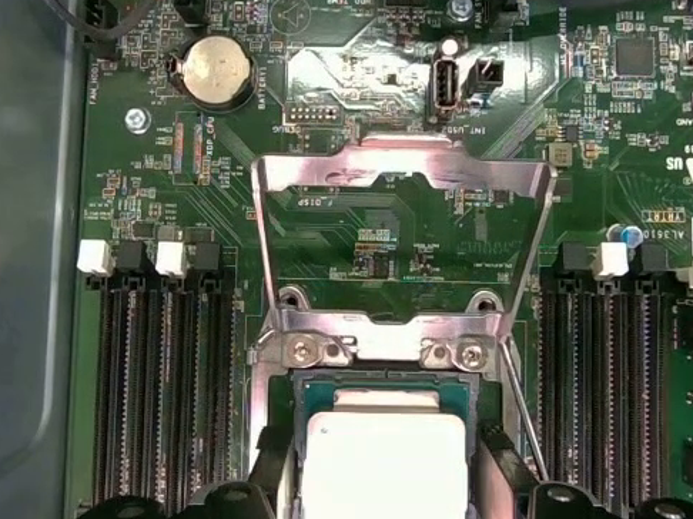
[INFO] the chip @ (635, 60) width across: 1.1 centimeters.
[INFO] distance between the chip @ (635, 60) and the green motherboard @ (666, 110): 1.7 centimeters.
[INFO] lens-to-chip @ (635, 60) distance: 16.6 centimeters.
